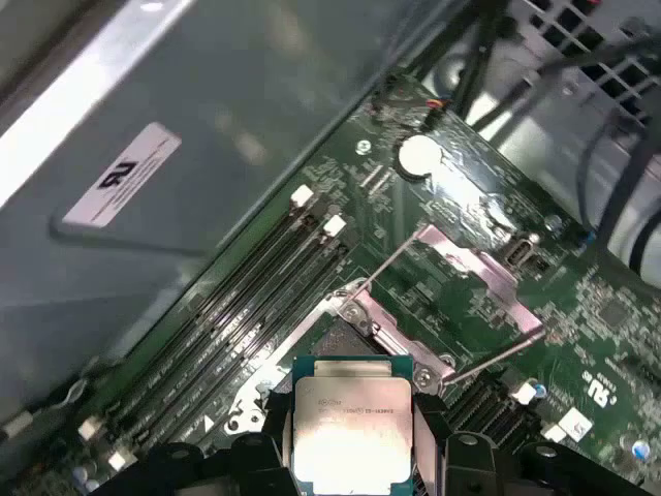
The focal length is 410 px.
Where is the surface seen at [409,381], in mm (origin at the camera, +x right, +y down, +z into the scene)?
(30, 48, 154)

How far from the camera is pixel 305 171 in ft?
0.661

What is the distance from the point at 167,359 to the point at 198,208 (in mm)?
99

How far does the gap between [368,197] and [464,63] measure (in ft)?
0.269

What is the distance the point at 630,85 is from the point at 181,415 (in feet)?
0.920

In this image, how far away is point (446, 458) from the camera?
0.099 metres

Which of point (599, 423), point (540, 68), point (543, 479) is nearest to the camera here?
point (543, 479)

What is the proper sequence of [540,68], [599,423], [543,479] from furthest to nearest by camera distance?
[540,68]
[599,423]
[543,479]

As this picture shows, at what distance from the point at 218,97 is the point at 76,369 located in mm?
153

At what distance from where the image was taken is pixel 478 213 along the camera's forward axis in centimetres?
20.5

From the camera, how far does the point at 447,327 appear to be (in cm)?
20.3

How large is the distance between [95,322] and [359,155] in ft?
0.459

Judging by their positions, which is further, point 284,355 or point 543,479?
point 284,355

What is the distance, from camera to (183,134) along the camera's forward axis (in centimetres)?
10.0

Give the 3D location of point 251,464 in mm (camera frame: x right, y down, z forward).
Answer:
(-18, 49, 95)

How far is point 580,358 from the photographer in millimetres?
200

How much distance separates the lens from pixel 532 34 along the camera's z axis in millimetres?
213

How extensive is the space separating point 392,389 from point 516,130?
0.155m

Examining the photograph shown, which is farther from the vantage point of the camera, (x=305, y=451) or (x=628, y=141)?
(x=628, y=141)

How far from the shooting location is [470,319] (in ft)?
0.666

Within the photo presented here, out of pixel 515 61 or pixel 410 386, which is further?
pixel 515 61

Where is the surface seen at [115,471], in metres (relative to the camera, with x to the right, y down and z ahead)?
(-0.105, 0.107, 0.199)

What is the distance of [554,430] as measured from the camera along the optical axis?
0.198 meters
